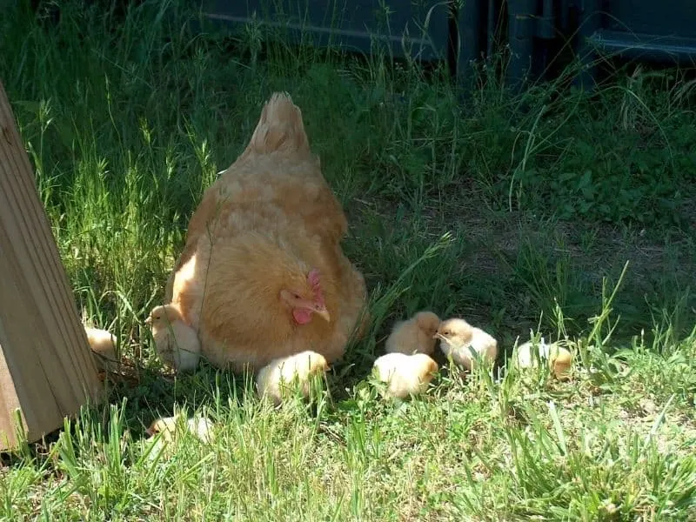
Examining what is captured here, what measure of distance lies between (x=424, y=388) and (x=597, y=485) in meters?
0.83

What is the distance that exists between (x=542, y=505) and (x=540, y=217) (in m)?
2.27

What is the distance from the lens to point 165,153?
15.4 ft

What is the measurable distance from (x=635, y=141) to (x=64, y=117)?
3.02 m

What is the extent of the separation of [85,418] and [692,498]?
6.20 ft

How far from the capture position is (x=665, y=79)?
530 centimetres

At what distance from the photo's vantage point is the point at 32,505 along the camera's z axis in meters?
2.85

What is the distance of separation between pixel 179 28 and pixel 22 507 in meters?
3.93

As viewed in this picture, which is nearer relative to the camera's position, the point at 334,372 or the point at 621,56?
the point at 334,372

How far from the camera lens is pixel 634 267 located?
4.26 m

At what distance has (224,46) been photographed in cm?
604

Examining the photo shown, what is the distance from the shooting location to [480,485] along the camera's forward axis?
2799 mm

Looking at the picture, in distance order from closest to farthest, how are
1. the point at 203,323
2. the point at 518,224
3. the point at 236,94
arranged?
1. the point at 203,323
2. the point at 518,224
3. the point at 236,94

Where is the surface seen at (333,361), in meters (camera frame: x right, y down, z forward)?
(-0.05, 0.38, 3.55)

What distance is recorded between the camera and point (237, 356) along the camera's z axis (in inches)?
135

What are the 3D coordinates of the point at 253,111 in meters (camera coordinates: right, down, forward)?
(-0.53, -0.84, 5.22)

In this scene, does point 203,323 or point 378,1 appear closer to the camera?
point 203,323

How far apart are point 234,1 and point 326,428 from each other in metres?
3.73

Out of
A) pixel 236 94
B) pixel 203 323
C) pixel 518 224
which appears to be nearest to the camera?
pixel 203 323

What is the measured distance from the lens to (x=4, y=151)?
112 inches

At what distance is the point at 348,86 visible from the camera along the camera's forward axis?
208 inches

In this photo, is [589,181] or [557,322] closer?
[557,322]

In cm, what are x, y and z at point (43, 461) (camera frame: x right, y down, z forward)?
(-98, 65, 301)
